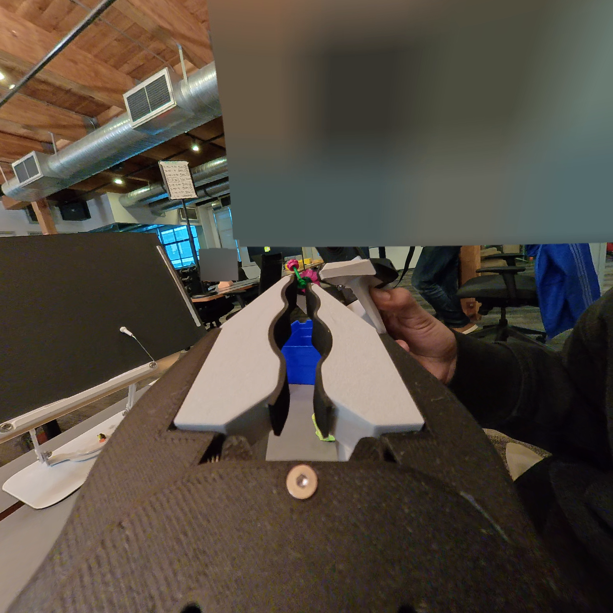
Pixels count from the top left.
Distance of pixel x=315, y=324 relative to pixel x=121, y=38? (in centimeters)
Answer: 433.9cm.
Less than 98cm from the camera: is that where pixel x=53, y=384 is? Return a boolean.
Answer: True
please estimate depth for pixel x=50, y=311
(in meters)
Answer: 0.426m.
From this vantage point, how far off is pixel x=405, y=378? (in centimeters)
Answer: 7.6cm.
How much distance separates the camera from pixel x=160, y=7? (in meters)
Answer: 2.278m.
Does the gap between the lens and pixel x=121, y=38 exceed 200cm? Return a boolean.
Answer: True
